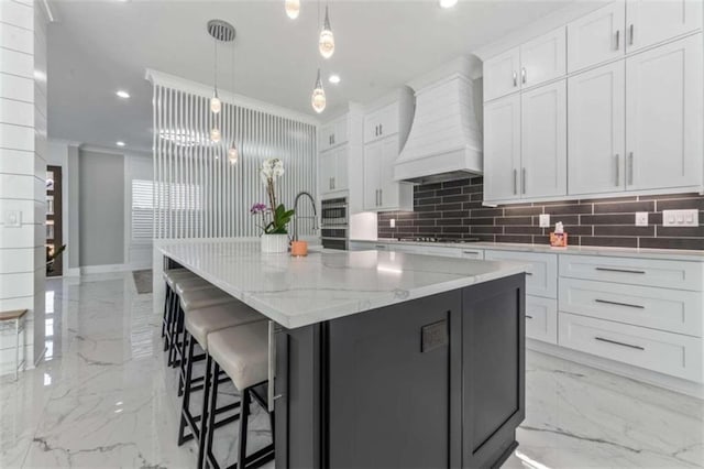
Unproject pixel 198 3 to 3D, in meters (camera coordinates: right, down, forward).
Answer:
(-1.27, -1.91, 2.48)

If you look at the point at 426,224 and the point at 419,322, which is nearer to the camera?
the point at 419,322

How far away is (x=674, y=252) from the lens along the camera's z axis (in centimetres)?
199

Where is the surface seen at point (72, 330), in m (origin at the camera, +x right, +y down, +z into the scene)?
(-2.92, 1.00, 3.12)

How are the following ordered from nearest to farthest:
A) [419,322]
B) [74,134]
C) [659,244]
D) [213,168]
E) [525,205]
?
1. [419,322]
2. [659,244]
3. [525,205]
4. [213,168]
5. [74,134]

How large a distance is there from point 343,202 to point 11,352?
3.86 m

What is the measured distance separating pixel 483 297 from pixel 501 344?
29 cm

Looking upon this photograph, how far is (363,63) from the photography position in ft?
11.2

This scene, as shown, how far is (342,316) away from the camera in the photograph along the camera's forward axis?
755mm

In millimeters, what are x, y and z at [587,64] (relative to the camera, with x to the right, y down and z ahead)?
(1918, -1382, 2432)

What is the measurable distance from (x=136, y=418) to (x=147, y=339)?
4.76 ft

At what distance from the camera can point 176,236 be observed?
3812 mm

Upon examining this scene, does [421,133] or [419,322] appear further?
[421,133]

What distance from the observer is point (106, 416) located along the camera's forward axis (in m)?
1.70

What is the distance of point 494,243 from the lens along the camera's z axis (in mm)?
3160

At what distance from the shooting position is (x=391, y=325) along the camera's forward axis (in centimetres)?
87

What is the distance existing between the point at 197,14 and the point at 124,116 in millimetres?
3411

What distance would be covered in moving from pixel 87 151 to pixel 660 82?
9.44 meters

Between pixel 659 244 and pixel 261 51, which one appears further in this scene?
pixel 261 51

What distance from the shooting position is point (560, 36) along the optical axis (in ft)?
8.48

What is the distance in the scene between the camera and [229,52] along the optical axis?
317cm

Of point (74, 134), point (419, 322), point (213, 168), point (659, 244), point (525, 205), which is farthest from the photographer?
point (74, 134)

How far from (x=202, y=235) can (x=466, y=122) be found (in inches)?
140
